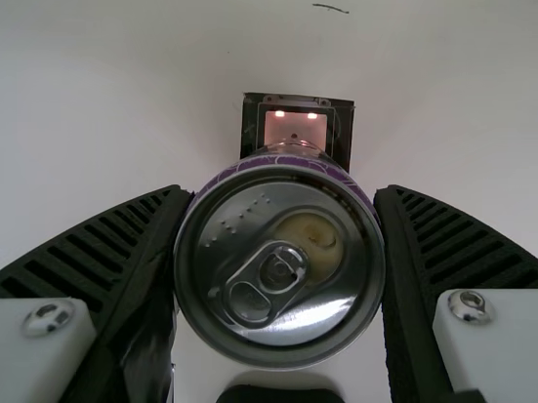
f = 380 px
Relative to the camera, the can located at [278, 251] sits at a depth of 10.0 cm.
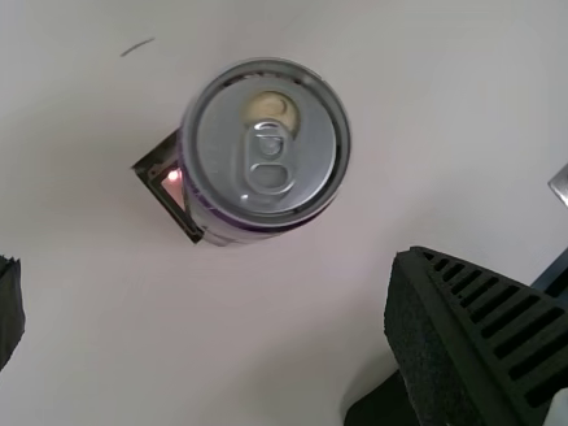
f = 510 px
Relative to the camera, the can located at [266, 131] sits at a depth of 16.1 cm.
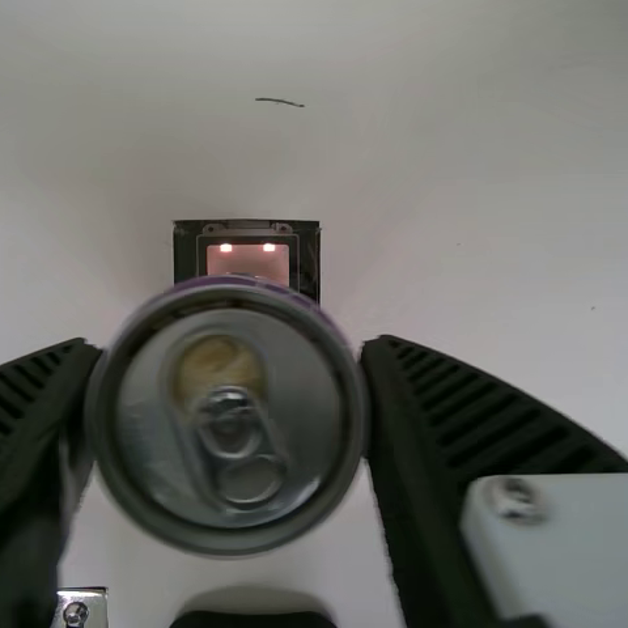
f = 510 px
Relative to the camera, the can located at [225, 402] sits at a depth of 10.4 cm.
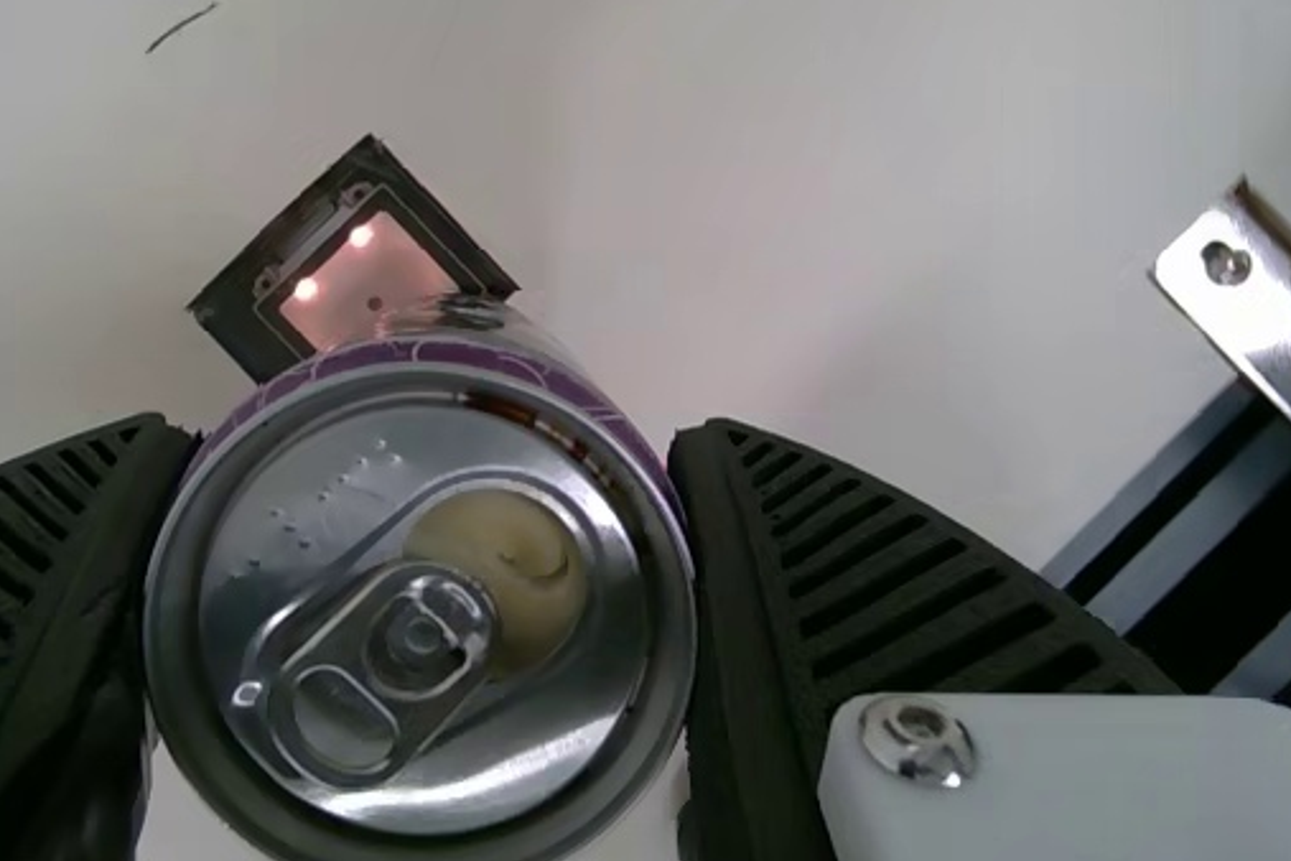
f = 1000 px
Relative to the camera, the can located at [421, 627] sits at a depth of 10.0 cm.
